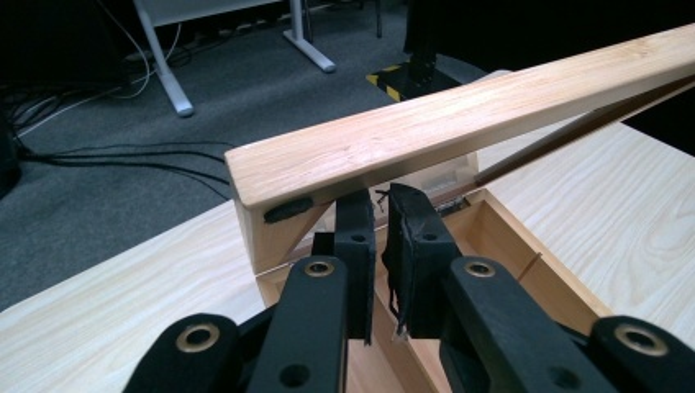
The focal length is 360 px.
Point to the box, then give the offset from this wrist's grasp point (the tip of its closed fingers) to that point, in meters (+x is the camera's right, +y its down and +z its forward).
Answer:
[523,271], offset (0.147, 0.058, 0.201)

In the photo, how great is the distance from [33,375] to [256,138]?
128.0 centimetres

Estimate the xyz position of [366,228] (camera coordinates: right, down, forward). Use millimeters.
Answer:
(4, 7, 85)

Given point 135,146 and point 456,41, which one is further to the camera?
point 456,41

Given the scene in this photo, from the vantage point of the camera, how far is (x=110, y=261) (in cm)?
36.5

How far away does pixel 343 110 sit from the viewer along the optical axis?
1.660m

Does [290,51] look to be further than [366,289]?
Yes

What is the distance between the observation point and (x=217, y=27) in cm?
214.8

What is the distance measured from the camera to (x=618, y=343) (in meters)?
0.055

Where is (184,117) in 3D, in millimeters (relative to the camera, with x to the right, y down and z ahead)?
(-730, -357, 1585)

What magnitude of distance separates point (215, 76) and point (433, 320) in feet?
6.559

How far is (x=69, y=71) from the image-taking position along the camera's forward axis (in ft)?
4.958

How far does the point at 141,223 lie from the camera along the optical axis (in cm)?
117.9

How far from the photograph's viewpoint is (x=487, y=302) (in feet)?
0.203

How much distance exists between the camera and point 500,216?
322 millimetres

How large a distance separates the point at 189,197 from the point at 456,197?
1141 millimetres

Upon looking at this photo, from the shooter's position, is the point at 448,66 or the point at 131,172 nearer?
the point at 131,172

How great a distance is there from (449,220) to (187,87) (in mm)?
1767
